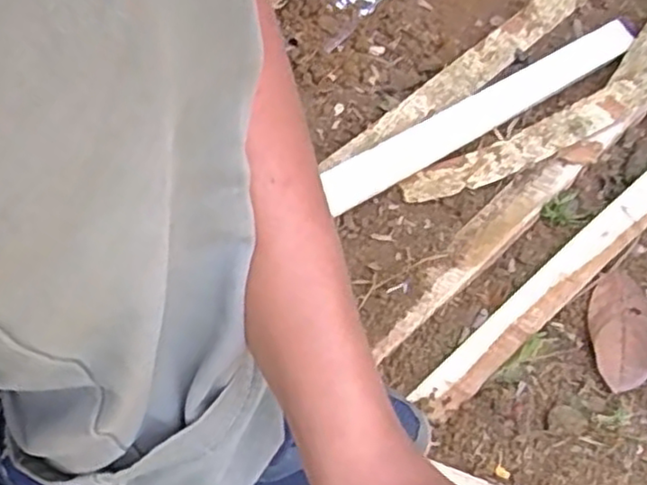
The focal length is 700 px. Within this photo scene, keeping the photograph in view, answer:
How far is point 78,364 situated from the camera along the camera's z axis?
23.5 cm

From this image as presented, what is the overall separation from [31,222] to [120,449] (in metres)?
0.18

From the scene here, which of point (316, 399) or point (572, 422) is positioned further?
point (572, 422)

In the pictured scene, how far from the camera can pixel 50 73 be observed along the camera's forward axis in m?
0.13

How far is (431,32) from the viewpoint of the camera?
755 mm

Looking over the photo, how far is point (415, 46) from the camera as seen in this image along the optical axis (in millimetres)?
744

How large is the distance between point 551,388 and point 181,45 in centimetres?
47.8

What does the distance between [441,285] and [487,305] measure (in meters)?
0.04

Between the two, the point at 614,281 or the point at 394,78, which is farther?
the point at 394,78

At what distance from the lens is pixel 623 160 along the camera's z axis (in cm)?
70.6

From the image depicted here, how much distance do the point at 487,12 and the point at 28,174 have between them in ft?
2.42

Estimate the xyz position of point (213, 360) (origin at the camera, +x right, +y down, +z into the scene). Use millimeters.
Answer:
(-48, 51, 301)

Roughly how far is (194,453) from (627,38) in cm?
69.3

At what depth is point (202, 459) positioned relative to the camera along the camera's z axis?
0.33m

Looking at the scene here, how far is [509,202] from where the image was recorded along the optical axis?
2.177 feet

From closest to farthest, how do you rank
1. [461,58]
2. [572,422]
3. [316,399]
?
[316,399] < [572,422] < [461,58]

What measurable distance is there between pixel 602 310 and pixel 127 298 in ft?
1.62

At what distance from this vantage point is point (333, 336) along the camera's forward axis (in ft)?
0.89

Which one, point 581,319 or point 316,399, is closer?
point 316,399

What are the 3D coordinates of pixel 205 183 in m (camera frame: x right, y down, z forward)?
(-0.040, -0.020, 0.240)

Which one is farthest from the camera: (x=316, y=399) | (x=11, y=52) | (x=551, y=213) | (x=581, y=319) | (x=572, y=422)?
(x=551, y=213)

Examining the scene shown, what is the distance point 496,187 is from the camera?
0.68 metres

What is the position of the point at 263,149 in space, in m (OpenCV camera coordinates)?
(-0.023, -0.036, 0.270)
